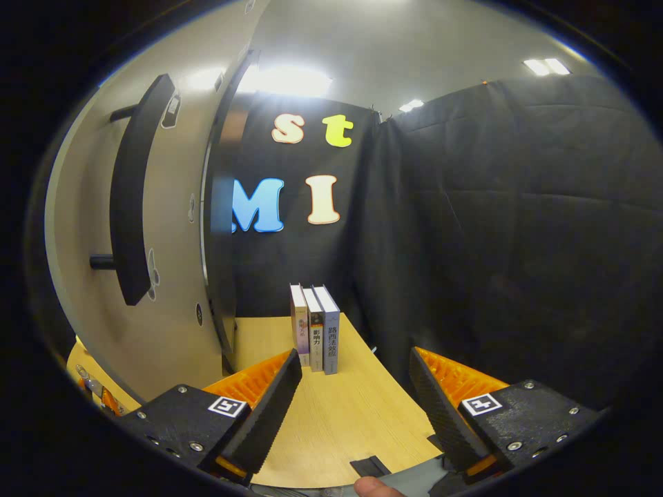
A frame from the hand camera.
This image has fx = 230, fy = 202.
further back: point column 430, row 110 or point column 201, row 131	point column 430, row 110
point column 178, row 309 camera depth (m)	0.220
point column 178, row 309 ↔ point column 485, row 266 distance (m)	0.773
